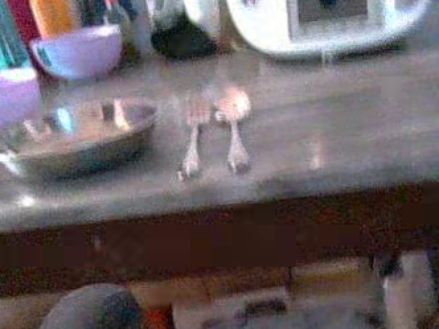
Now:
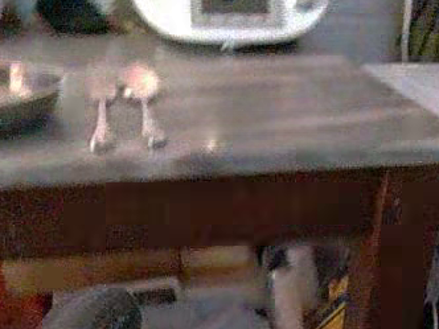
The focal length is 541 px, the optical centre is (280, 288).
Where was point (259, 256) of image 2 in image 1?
[371, 264]
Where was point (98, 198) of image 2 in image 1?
[188, 224]
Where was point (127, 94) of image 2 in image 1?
[219, 118]
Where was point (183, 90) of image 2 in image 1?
[275, 108]
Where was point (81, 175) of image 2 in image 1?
[171, 202]
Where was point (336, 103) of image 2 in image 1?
[434, 106]
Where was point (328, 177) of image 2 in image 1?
[421, 189]
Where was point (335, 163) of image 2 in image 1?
[426, 173]
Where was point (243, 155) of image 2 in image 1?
[328, 172]
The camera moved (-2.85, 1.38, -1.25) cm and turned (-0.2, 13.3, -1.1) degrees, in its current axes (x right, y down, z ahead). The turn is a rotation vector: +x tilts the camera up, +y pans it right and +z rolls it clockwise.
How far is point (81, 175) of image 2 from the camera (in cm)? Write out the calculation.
In image 1: (171, 202)
Lens distortion: small
Without the rotation = (171, 202) rotated by (0.2, -13.3, 1.1) degrees = (33, 190)
Disparity in x = 33 − 81 = -48 px
Pixels from centre = 33 − 280 = -247 px
Depth = (focal length × move right − pixels from centre × move ahead) ÷ disparity = (541 × (-2.85) − (-247) × (-1.25)) ÷ (-48) = (-1541.85 − 308.75) ÷ (-48) = -1850.6 ÷ (-48) = 38.6 cm
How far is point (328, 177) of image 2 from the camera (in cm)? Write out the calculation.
In image 1: (421, 189)
Lens distortion: small
Without the rotation = (421, 189) rotated by (0.2, -13.3, 1.1) degrees = (294, 192)
Disparity in x = 294 − 328 = -34 px
Pixels from centre = 294 − 280 = 14 px
Depth = (focal length × move right − pixels from centre × move ahead) ÷ disparity = (541 × (-2.85) − 14 × (-1.25)) ÷ (-34) = (-1541.85 − (-17.5)) ÷ (-34) = -1524.35 ÷ (-34) = 44.8 cm
